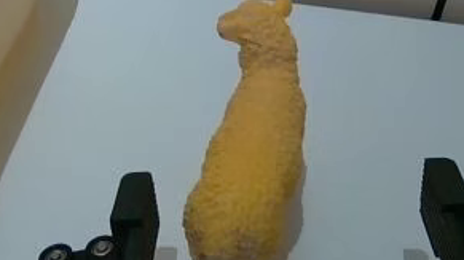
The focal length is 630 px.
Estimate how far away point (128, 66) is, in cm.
26.5
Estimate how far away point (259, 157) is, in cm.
17.0
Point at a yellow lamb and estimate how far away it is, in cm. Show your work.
Pixel: (254, 149)
Edges: (204, 154), (304, 167)
Size in the image = √((304 - 204)² + (167 - 154)²) = 101 px
Physical size ≈ 2.8 cm
Distance = focal length · physical size / size in the image = 630 · 2.8 / 101 = 17.5 cm
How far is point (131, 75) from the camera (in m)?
0.26
